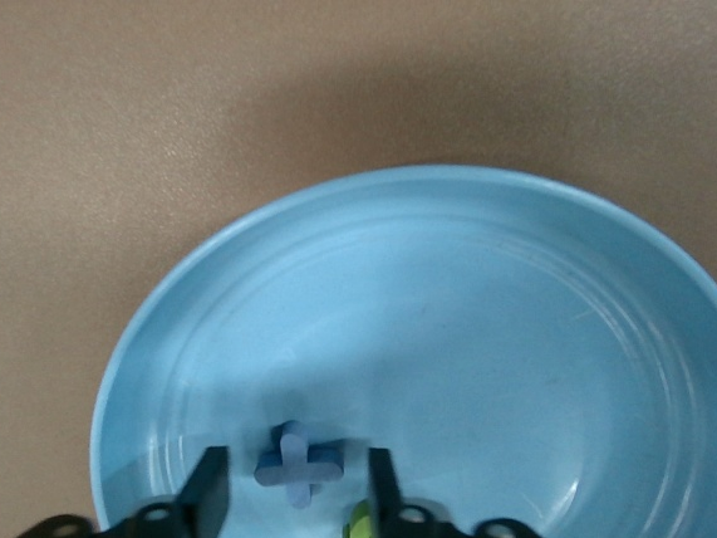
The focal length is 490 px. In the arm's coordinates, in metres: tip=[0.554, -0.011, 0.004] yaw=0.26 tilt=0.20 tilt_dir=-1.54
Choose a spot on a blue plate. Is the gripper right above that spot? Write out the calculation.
Blue plate: pixel (486, 323)
Where the gripper would land: (296, 491)
Offset right in the image ≈ 0.061 m
Offset up in the image ≈ 0.057 m
Image right, in the arm's axes = (cos(yaw), sin(yaw)) = (cos(0.26), sin(0.26)) = (0.966, 0.257)
Image up, in the arm's axes = (-sin(yaw), cos(yaw)) = (-0.257, 0.966)
Move = offset right · image right + offset up · image up = 0.061 · (0.966, 0.257) + 0.057 · (-0.257, 0.966) = (0.044, 0.071) m
Target = tip + move = (0.554, -0.011) + (0.044, 0.071) = (0.598, 0.060) m
Distance to move = √(0.044² + 0.071²) = 0.084 m
Lined up (within 0.02 m)? 0.084 ≥ 0.02, so no
